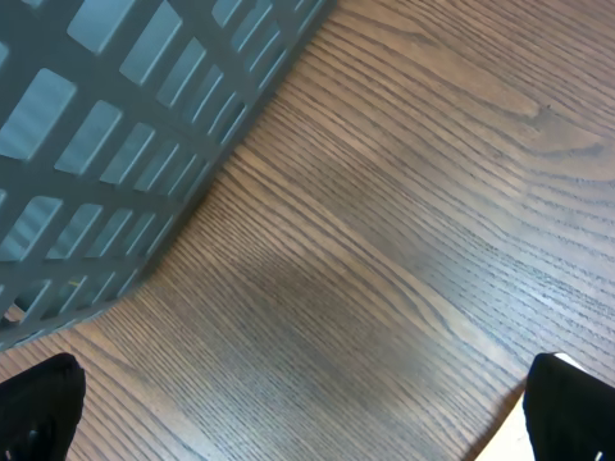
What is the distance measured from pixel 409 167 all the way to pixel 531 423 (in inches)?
7.30

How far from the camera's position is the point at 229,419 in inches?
10.25

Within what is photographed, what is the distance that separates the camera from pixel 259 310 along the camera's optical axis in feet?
0.864

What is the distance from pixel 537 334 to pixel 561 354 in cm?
1.6

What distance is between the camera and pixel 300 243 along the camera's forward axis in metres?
0.263

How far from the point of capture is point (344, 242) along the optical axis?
25.8 cm

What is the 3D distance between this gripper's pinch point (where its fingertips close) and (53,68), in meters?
0.098

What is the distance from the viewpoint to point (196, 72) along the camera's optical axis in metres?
0.162

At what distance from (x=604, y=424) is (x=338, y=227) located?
196 millimetres

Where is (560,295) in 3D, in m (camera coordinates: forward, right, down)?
(0.233, 0.141, 0.036)

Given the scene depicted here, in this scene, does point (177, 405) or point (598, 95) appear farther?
point (177, 405)

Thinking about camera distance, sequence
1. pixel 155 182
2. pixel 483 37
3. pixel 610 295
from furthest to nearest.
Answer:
1. pixel 483 37
2. pixel 610 295
3. pixel 155 182

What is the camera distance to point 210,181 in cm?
25.2

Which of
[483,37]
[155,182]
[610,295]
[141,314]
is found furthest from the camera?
[141,314]

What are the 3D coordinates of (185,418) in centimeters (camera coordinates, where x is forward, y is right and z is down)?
(26.6, -7.9, 12.1)

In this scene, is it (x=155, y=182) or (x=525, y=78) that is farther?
(x=525, y=78)

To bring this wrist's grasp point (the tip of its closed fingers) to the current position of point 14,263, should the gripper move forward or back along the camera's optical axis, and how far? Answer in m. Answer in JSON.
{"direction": "forward", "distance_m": 0.040}

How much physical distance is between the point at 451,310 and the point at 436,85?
5.37 inches

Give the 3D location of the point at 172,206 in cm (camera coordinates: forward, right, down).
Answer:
(22.0, -7.2, -1.3)

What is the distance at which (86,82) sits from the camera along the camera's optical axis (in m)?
0.116

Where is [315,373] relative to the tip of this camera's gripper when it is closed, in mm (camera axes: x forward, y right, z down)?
(158, 8, 53)

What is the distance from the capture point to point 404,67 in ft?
0.856

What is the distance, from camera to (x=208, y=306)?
27.0cm

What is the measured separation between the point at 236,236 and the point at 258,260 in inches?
0.86

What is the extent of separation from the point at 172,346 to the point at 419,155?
200mm

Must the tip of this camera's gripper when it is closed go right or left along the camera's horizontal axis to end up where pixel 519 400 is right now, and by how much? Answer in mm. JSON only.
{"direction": "right", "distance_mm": 49}

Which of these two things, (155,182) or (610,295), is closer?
(155,182)
